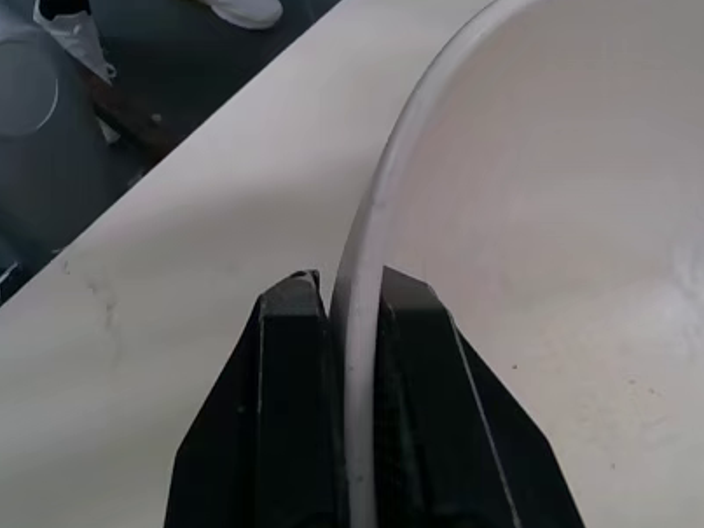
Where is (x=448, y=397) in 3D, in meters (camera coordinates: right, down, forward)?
(0.009, 0.013, 0.068)

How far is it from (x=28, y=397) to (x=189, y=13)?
39.82 inches

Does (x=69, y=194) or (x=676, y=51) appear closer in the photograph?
(x=676, y=51)

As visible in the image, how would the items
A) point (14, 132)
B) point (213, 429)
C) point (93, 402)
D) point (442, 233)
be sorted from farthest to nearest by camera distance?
point (14, 132) > point (93, 402) > point (442, 233) > point (213, 429)

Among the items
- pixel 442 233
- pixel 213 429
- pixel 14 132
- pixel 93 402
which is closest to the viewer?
pixel 213 429

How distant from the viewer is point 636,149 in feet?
0.445

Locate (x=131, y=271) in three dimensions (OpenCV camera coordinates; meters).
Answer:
(-0.085, 0.003, 0.261)

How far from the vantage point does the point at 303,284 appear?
0.082 m

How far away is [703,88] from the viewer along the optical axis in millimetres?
129

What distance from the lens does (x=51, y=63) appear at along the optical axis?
388mm

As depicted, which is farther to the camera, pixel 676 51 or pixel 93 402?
pixel 93 402

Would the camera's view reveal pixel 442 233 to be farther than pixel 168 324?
No

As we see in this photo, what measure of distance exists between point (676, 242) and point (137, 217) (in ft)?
0.642

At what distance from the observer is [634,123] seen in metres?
0.132

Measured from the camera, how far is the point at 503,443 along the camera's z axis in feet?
0.216

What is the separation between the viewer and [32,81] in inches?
14.84

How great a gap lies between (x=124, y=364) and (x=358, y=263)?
19.9 cm

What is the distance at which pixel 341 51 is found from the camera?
335 millimetres

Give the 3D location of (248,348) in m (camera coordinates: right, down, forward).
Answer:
(-0.011, 0.009, 0.074)

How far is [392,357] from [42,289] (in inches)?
8.26

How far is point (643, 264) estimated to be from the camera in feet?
0.476

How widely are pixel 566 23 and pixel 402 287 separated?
0.053 meters

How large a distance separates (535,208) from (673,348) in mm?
44
